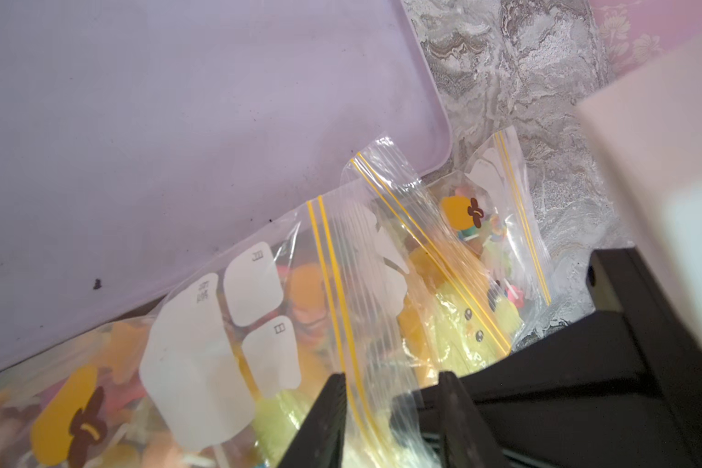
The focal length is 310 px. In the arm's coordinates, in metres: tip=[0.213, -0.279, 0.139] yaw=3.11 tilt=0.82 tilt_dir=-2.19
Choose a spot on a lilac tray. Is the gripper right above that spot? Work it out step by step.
Lilac tray: pixel (194, 84)
Spot straight below the gripper: (295, 329)
Error right in the picture ~ -0.069 m
Error up in the picture ~ 0.141 m
Picture right, in the arm's axes = (cos(yaw), sin(yaw)) = (cos(3.11), sin(3.11)) = (-1.000, 0.032)
Picture up, in the arm's axes = (-sin(yaw), cos(yaw)) = (-0.032, -1.000)
Move = error right * picture right + error up * picture up = -0.069 * (-1.000, 0.032) + 0.141 * (-0.032, -1.000) = (0.064, -0.143) m
Goal = tip + move = (0.213, -0.279) + (0.064, -0.143) = (0.277, -0.422) m
Length of the move = sqrt(0.064**2 + (-0.143)**2) = 0.157 m
Lined up (within 0.02 m)? 0.157 >= 0.02, so no
